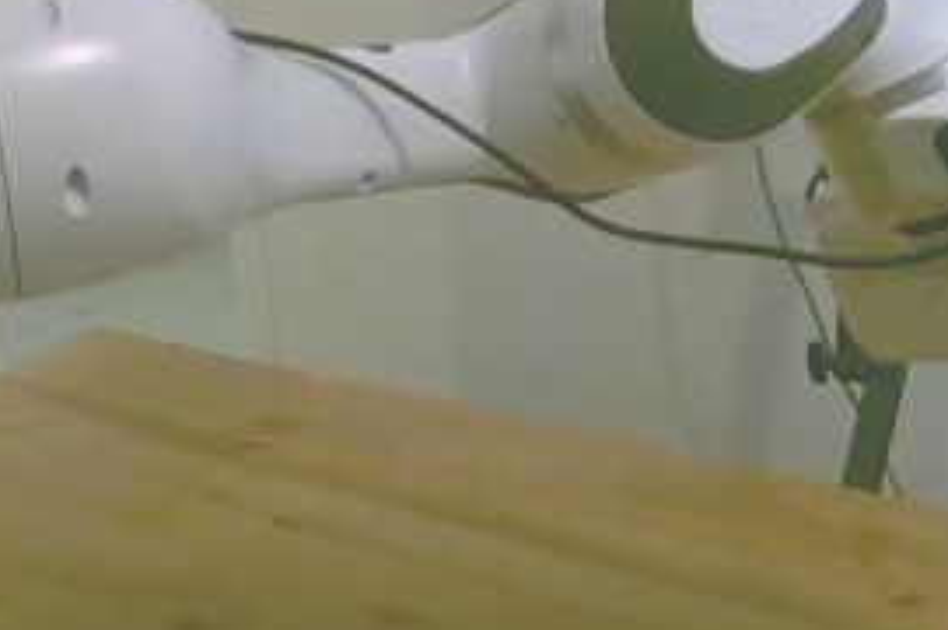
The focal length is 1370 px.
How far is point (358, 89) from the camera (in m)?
0.57
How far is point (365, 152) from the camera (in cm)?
56.3
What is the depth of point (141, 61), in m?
0.42
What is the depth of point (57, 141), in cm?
41.1
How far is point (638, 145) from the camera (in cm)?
51.0
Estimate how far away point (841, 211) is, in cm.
60.8
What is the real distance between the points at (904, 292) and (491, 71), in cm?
20.2
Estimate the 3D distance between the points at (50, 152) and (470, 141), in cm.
22.8
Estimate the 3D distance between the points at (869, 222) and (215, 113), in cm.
31.2
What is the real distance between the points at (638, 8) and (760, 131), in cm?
6.4
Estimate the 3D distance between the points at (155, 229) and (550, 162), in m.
0.20
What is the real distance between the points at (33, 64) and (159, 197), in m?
0.06
